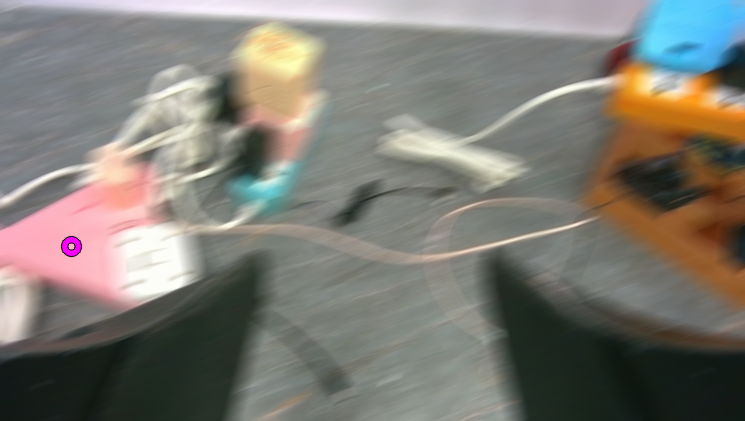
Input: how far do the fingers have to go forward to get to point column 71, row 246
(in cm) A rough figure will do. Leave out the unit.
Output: 10
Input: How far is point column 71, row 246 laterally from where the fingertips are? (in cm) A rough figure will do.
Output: 26 to the left
